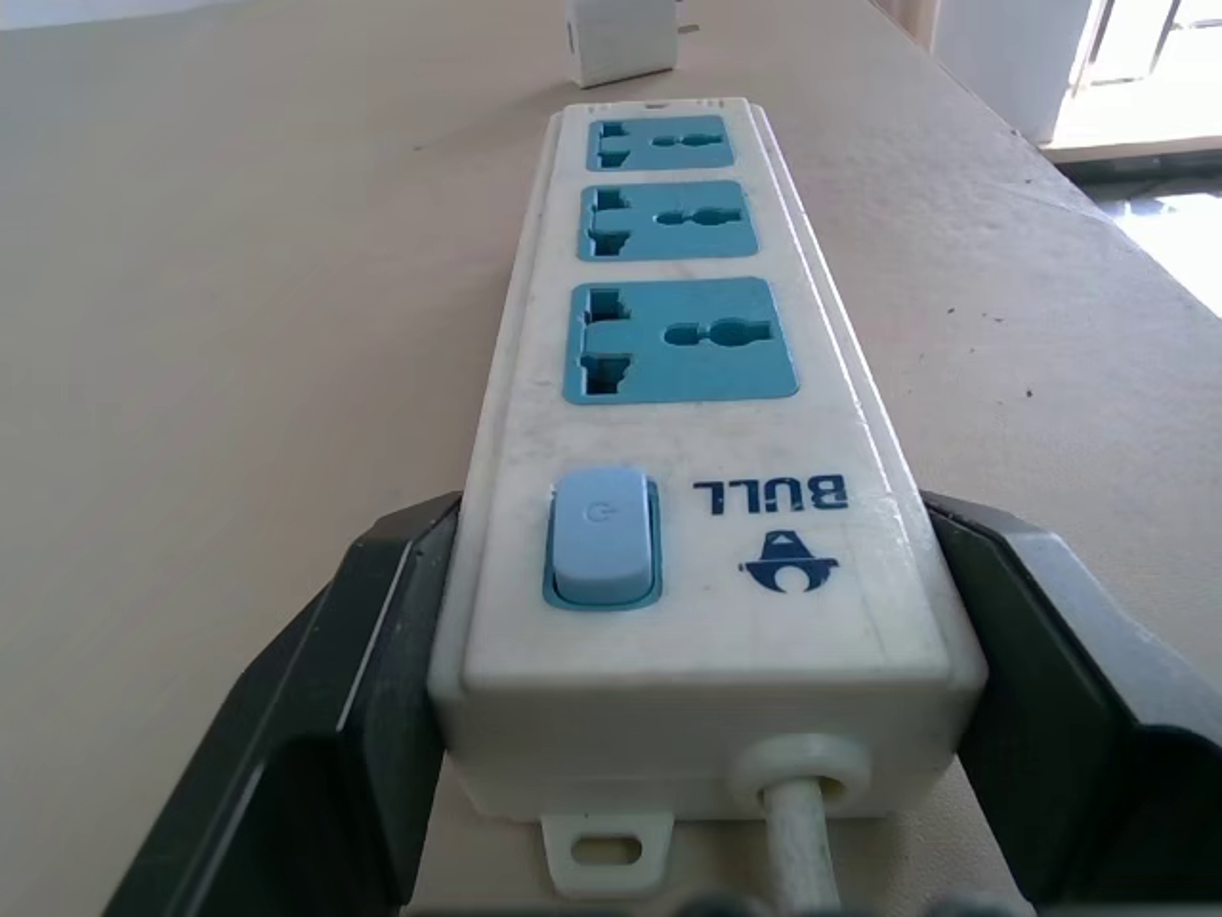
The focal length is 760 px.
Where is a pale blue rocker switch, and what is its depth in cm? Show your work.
Position in the image: (606, 535)
Edge pixels: (548, 536), (655, 536)
Size in pixels = 655 - 548 = 107 px
Actual size ~ 1.2 cm
Depth = focal length * actual size / size in pixels = 760 * 1.2 / 107 = 8.5 cm
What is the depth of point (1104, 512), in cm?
13.0
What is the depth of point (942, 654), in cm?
7.2
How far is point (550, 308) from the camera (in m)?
0.124
